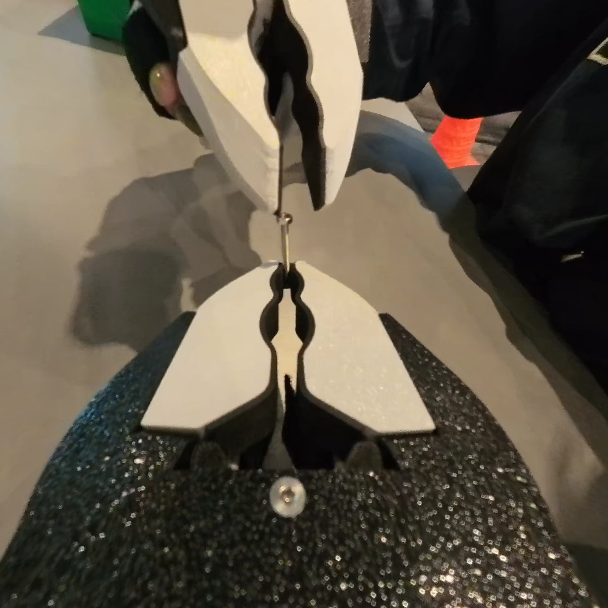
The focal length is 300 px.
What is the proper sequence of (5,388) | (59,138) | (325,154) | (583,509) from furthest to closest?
(59,138), (583,509), (5,388), (325,154)

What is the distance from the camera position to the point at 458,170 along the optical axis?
0.441 meters

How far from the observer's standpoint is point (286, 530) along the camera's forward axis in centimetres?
4.8

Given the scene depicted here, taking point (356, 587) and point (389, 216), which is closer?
point (356, 587)

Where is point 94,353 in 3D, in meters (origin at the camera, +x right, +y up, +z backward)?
(-0.106, -0.025, -0.150)

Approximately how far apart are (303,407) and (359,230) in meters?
0.209

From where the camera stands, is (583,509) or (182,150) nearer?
(583,509)

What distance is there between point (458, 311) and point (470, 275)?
46 mm

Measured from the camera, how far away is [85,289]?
0.166 m

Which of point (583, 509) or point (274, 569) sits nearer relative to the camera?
point (274, 569)

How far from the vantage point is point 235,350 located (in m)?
0.082

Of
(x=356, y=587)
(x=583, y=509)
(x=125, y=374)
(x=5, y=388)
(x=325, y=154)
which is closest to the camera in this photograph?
(x=356, y=587)

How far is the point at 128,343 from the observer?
15.7 centimetres

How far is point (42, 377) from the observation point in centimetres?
13.8

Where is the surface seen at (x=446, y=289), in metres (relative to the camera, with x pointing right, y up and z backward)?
(0.110, 0.012, -0.244)

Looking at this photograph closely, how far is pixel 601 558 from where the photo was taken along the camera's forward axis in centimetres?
16.5

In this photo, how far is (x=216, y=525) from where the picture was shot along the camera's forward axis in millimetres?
48

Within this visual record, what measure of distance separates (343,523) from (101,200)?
0.240m

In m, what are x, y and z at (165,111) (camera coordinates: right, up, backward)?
(-0.064, 0.090, -0.132)

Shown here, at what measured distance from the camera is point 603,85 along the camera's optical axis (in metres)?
0.193

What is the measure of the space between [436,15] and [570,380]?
285 millimetres

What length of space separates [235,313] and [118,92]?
0.328 meters

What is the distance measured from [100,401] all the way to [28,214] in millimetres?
191
